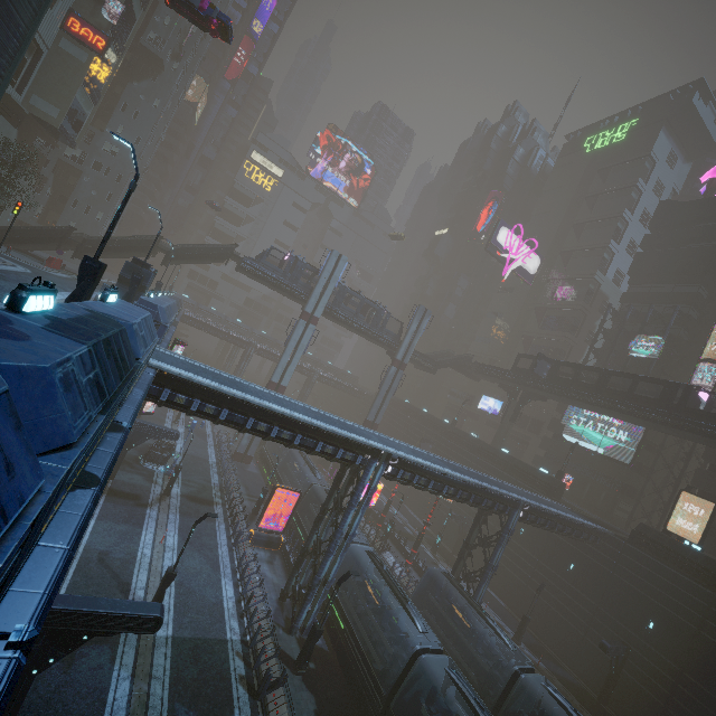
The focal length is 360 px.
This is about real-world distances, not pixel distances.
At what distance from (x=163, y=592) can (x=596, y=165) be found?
304 ft

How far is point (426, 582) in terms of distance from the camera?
26422mm

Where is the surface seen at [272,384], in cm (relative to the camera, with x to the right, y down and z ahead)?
(-993, 305, 4153)

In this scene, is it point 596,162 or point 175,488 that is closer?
point 175,488

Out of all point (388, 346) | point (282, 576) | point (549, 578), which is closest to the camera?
point (282, 576)

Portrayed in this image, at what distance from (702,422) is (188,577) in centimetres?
4176

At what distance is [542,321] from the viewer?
67438 mm

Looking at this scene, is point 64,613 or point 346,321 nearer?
point 64,613

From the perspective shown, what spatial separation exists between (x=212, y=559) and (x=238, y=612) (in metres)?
4.45

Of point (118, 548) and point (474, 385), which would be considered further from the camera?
point (474, 385)

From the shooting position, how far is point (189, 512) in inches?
1093

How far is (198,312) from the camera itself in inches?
2936

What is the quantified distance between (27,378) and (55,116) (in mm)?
45701

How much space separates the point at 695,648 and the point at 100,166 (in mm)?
80373

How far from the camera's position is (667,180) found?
2581 inches

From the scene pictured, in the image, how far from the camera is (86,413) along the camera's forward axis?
15.5 feet

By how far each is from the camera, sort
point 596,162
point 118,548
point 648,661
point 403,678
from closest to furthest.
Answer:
point 403,678 → point 118,548 → point 648,661 → point 596,162

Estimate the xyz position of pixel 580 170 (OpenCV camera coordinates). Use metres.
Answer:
(46.02, -38.83, 74.19)

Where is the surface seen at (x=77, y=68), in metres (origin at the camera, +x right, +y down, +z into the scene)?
(-26.69, -27.54, 34.09)

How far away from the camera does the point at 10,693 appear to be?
298 centimetres

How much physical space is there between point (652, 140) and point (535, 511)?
72244mm

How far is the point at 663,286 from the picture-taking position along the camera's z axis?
48.8 metres

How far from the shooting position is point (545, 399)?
156 feet
